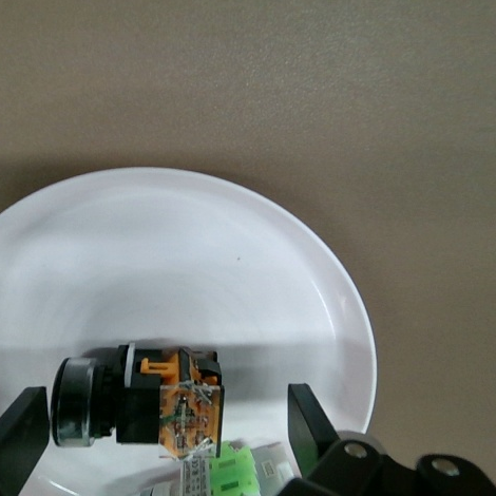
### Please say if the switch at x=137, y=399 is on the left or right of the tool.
Left.

